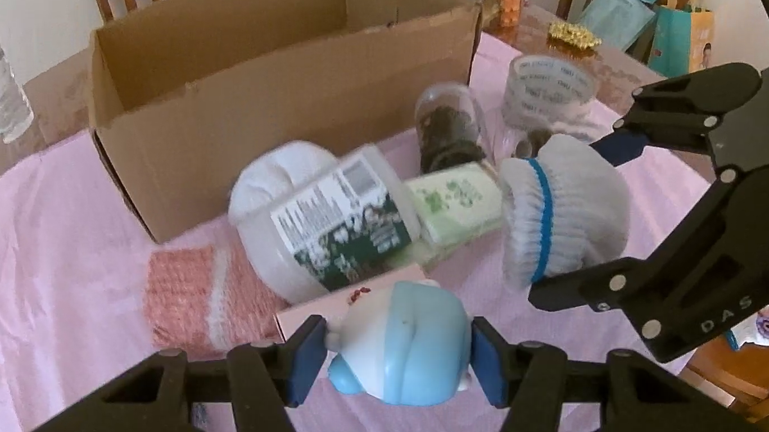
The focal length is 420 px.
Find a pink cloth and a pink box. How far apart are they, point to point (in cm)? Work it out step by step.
Pink cloth: pixel (51, 254), depth ≈ 23.8 cm
Pink box: pixel (333, 305), depth ≈ 18.9 cm
Gap in the image plane ≈ 23.6 cm
Depth gap = 23.8 - 18.9 = 4.9 cm
Total distance = √(gap in the image plane² + depth gap²) = √(23.6² + 4.9²) = 24.1 cm
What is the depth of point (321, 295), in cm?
21.2
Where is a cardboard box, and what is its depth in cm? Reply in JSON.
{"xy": [323, 49], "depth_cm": 22.5}
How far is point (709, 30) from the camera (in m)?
0.708
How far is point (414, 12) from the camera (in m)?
0.344
